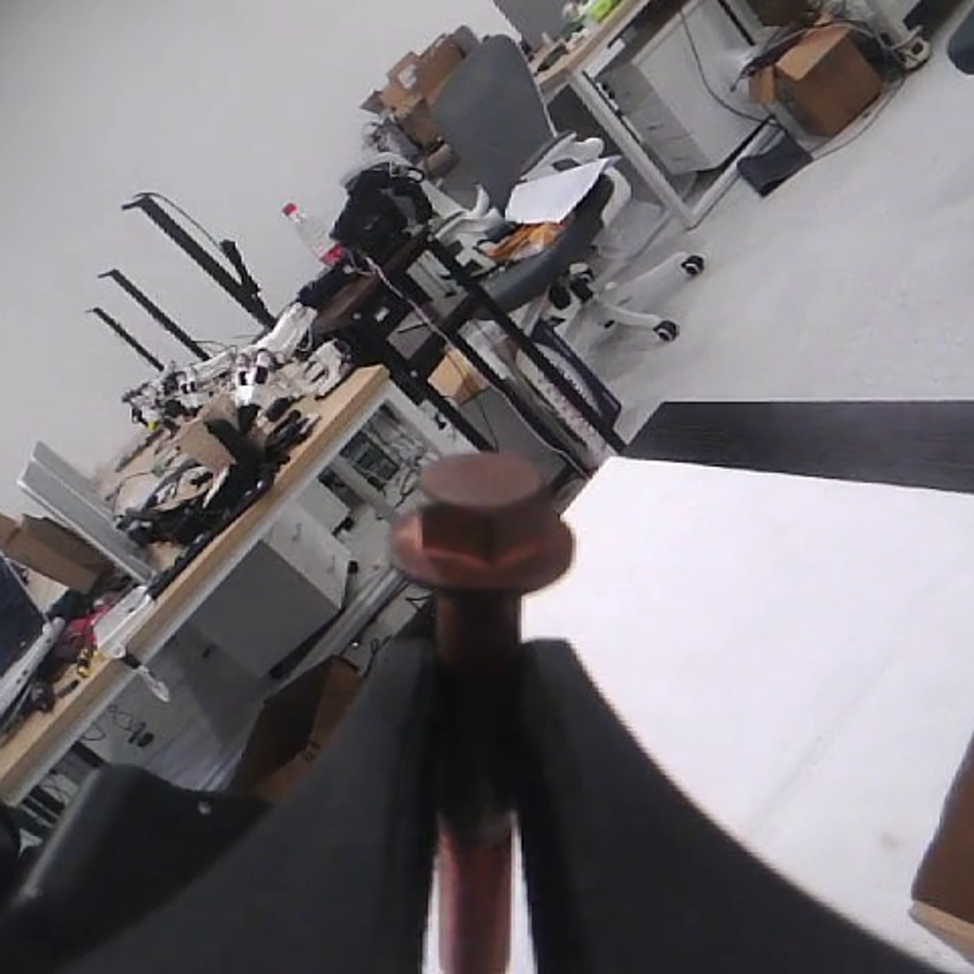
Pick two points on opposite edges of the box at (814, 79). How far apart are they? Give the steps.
Real span: about 32.4 cm
Edges: (792, 49), (848, 124)
Span in pixels = sqrt((848 - 792)^2 + (124 - 49)^2) = 94 px
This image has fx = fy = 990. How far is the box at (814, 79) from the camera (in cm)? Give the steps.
Distance = focal length * real span / span in pixels = 990 * 32.4 / 94 = 341.2 cm
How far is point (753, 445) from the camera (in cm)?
74.6
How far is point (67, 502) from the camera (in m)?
2.124
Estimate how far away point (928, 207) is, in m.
2.478
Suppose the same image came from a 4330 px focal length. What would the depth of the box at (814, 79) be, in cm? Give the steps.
Distance = focal length * real span / span in pixels = 4330 * 32.4 / 94 = 1492.5 cm
